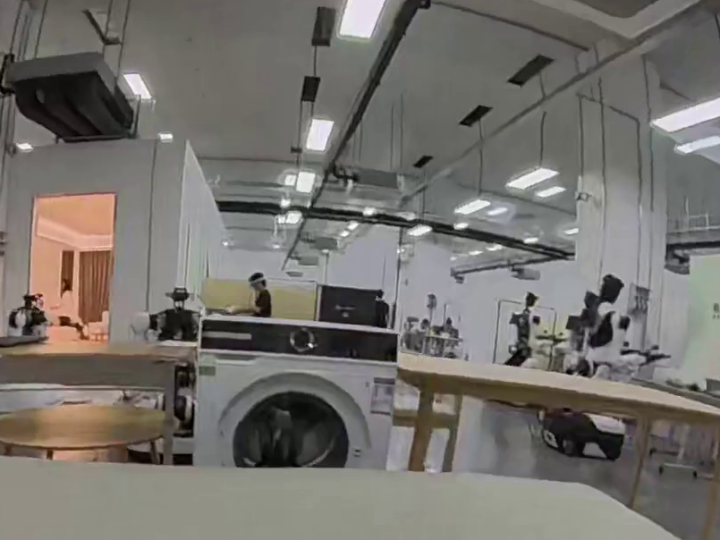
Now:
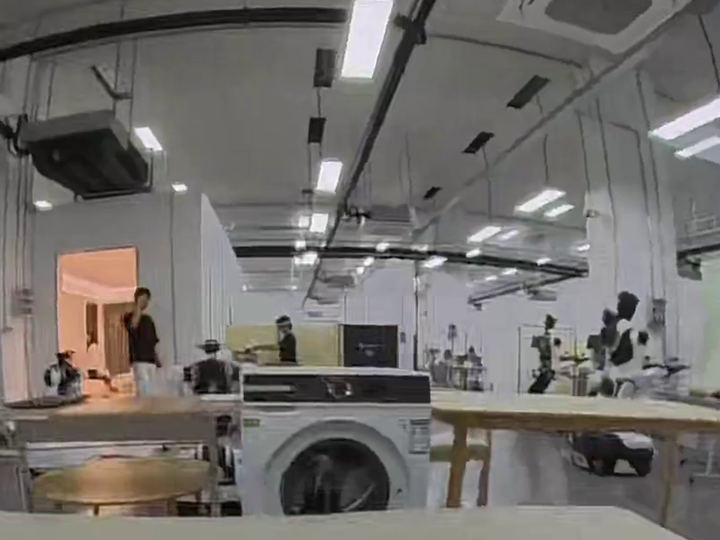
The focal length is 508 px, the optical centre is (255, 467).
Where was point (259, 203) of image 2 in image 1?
[246, 158]
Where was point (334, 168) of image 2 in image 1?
[325, 128]
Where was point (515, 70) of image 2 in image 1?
[519, 46]
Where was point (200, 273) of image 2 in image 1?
[180, 224]
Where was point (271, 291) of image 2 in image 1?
[252, 249]
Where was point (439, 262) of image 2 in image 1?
[424, 231]
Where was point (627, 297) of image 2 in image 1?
[611, 281]
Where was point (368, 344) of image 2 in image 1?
[344, 307]
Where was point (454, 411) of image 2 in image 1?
[421, 374]
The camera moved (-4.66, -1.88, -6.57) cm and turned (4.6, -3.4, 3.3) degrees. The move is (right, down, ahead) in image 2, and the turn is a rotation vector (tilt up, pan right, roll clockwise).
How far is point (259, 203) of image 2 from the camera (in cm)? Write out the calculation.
In image 1: (246, 158)
Lens distortion: too large to triangulate
Estimated depth ≈ 832.5 cm
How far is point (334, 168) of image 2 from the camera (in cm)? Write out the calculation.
In image 1: (325, 128)
Lens distortion: too large to triangulate
Estimated depth ≈ 615.8 cm
